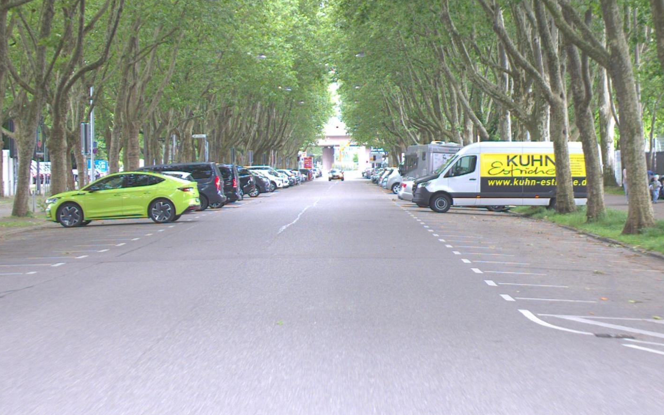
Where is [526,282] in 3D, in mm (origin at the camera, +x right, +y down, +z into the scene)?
(2829, 1087, 23519)

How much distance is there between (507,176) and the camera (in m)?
58.1

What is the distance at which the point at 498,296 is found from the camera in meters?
20.9

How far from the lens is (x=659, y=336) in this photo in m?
16.1

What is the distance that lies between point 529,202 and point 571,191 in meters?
4.04

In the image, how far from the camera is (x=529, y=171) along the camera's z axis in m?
58.1

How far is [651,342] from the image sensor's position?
15452 millimetres

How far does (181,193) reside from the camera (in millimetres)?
48501

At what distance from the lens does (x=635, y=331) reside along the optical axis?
54.8 ft

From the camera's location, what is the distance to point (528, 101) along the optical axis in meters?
68.7

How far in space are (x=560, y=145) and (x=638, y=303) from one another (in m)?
38.0

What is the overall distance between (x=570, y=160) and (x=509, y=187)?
430 centimetres

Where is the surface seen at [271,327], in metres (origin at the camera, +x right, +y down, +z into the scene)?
(-0.60, 1.18, 16.11)

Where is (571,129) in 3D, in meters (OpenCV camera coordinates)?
(8.04, -2.59, 54.12)

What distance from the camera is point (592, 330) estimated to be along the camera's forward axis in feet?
54.2
